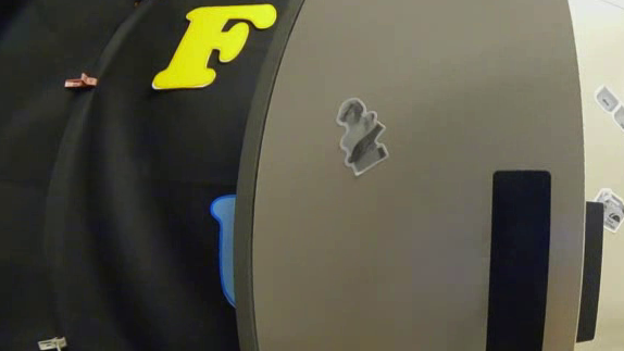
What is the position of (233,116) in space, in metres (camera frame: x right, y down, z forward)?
(-0.204, -0.163, 0.845)

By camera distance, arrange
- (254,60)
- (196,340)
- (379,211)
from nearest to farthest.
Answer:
1. (379,211)
2. (196,340)
3. (254,60)

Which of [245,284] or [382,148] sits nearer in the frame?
[382,148]

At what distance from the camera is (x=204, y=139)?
2.715ft

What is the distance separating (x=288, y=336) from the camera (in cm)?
26.0

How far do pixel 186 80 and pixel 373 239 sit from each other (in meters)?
0.827

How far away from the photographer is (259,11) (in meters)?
0.947

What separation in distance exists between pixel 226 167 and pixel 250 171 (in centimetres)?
51.9

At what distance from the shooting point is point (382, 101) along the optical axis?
0.238 meters

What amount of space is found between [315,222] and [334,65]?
0.143 metres

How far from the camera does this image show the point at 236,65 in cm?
88.6

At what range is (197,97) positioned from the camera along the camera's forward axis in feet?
2.805

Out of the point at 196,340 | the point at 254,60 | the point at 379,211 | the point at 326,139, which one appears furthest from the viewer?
the point at 254,60

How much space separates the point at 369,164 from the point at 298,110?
0.319 ft

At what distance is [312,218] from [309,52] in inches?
6.72

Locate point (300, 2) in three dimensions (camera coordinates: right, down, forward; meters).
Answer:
(-0.035, -0.218, 0.355)

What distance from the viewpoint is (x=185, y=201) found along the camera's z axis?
79.1 centimetres

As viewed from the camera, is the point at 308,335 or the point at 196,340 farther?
the point at 196,340

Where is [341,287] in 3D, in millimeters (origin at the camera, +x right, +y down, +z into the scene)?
(18, 87, 231)

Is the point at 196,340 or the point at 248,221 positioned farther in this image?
the point at 196,340

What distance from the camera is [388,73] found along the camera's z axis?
0.787 feet

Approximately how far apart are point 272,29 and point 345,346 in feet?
3.078

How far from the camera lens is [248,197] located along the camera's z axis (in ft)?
1.021
